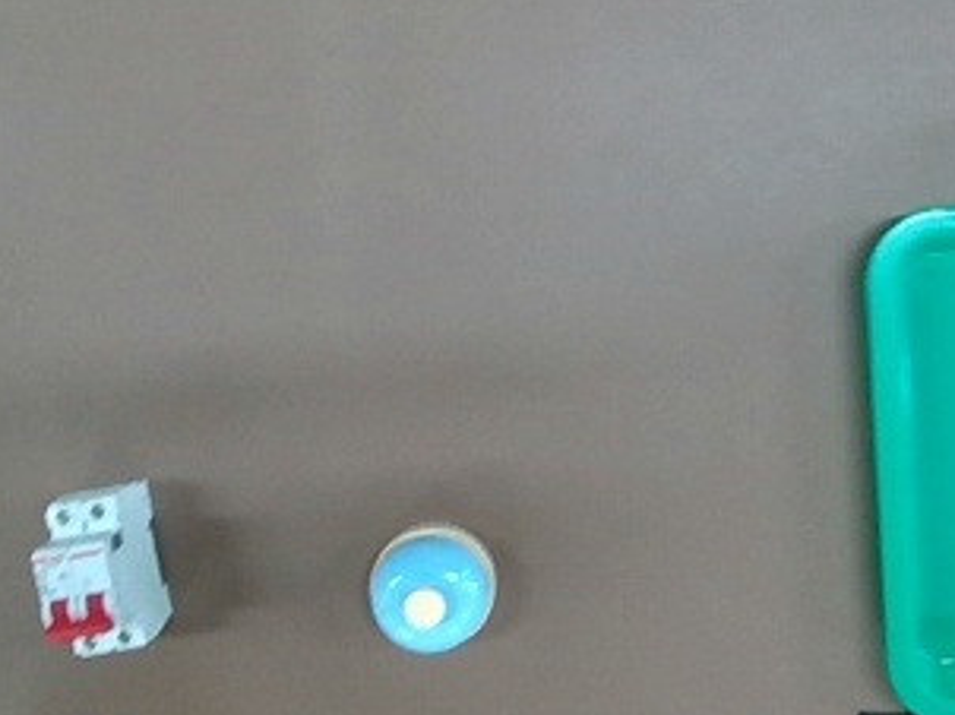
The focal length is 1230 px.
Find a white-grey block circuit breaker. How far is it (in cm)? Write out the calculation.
Position in the image: (102, 590)
Edge pixels: (83, 492), (114, 650)
Span in pixels = √((114 − 83)² + (650 − 492)²) = 161 px
True span ≈ 7.8 cm
Depth = focal length × true span ÷ span in pixels = 1230 × 7.8 ÷ 161 = 59.6 cm
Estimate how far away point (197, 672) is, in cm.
64.7
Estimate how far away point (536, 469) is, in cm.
63.8
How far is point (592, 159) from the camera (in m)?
0.627
